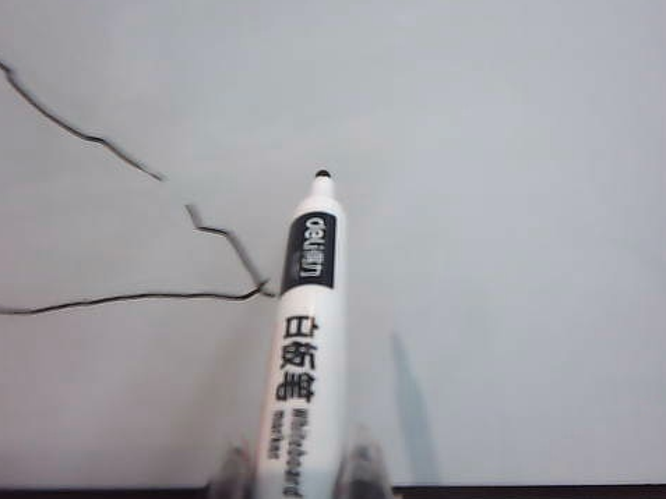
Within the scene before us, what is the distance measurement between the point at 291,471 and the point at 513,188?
0.236 meters

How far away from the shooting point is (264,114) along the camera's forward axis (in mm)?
304

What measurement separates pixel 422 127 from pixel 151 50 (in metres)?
0.133

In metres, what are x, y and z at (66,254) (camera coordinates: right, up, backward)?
(-0.149, -0.002, -0.364)

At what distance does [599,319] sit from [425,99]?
0.480 feet

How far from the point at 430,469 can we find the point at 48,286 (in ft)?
0.825

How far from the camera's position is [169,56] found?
0.978 ft

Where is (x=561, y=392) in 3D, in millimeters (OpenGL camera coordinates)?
(126, -79, -351)

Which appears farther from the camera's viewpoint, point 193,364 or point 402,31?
point 193,364

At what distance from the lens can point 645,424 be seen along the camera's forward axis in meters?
0.349

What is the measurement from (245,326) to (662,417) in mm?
235

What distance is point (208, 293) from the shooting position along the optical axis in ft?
1.197

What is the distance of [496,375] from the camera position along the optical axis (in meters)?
0.354

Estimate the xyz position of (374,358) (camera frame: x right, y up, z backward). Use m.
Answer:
(0.024, -0.062, -0.363)

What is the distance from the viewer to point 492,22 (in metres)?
0.263

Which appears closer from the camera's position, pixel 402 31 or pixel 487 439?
pixel 402 31

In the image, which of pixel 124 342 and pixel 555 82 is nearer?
pixel 555 82

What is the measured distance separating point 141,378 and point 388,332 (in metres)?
0.159

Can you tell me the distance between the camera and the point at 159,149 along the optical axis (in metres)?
0.324

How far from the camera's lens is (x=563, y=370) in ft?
1.127

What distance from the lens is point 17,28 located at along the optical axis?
0.308 metres
